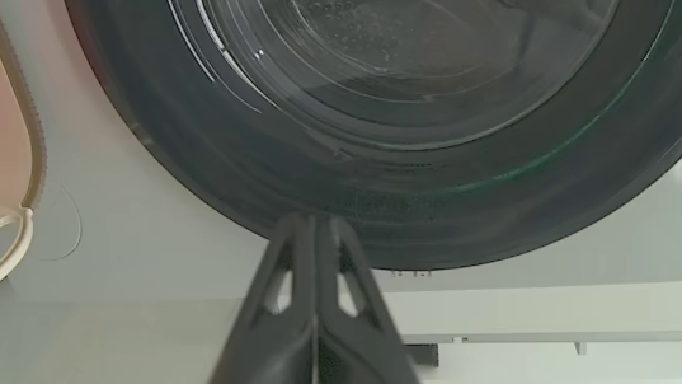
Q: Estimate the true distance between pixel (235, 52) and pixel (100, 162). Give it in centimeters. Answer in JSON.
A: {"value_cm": 14.9}
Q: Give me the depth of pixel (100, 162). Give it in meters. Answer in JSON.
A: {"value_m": 0.502}
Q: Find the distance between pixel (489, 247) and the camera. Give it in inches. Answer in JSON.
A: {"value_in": 18.5}
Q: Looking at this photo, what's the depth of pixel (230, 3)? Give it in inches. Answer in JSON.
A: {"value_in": 17.6}
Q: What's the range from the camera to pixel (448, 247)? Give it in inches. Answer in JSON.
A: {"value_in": 18.6}
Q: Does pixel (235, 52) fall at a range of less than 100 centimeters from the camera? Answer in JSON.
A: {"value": true}
